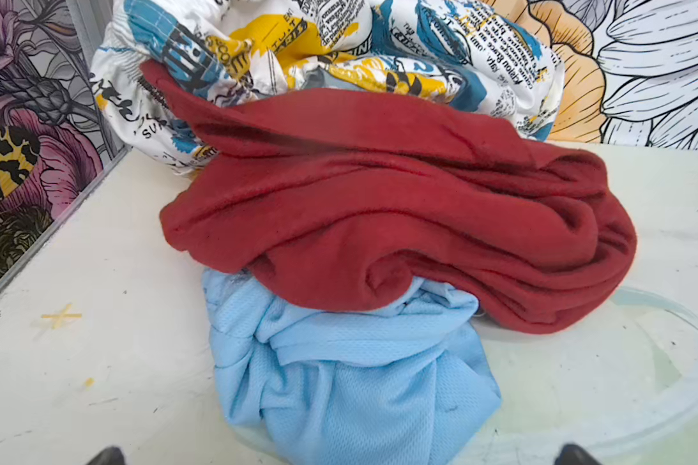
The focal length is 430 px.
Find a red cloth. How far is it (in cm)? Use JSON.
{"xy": [356, 190], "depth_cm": 17.2}
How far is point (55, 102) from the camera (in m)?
0.38
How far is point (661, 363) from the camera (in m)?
0.24
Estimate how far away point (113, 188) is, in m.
0.35
